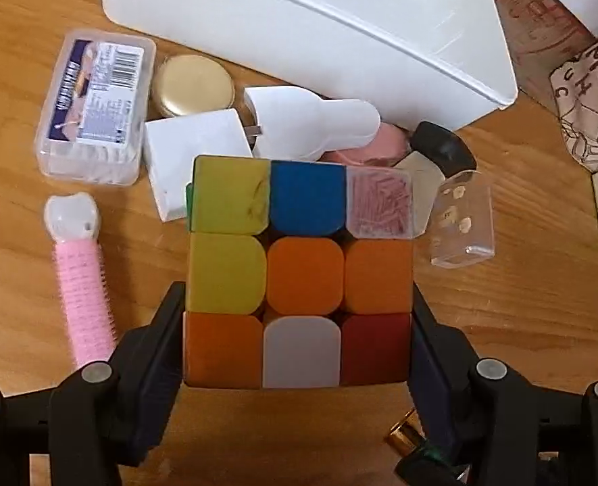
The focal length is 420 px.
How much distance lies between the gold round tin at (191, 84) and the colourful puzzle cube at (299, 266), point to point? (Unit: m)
That's roughly 0.198 meters.
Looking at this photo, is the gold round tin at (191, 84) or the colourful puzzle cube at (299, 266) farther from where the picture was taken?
I think the gold round tin.
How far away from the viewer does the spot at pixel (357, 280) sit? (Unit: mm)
92 millimeters, roughly.
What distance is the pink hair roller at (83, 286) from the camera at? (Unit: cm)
Its depth is about 18.3 centimeters.
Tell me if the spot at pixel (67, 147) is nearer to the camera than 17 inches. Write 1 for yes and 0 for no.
1
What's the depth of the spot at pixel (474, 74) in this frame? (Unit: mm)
The depth is 312 millimeters.
